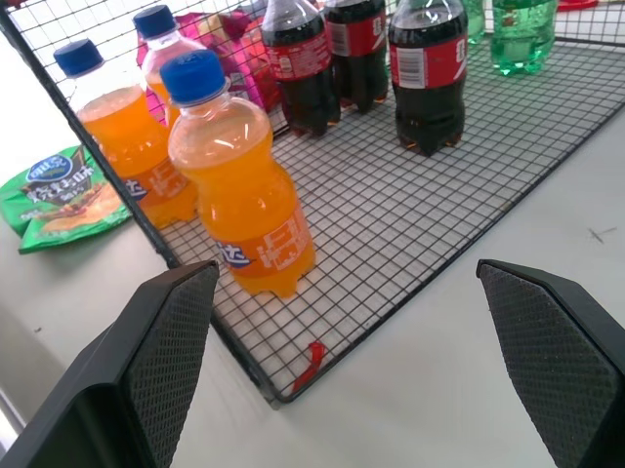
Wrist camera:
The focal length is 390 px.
Quick one: the spot at pixel (x=417, y=220) or the spot at pixel (x=318, y=77), which is farther out from the camera?
spot at pixel (x=318, y=77)
Quick one: the spot at pixel (x=212, y=220) or the cola bottles at pixel (x=430, y=69), which is farther out from the camera?
cola bottles at pixel (x=430, y=69)
Quick one: the spot at pixel (x=214, y=73) or the spot at pixel (x=286, y=78), which is farther out from the camera?
spot at pixel (x=286, y=78)
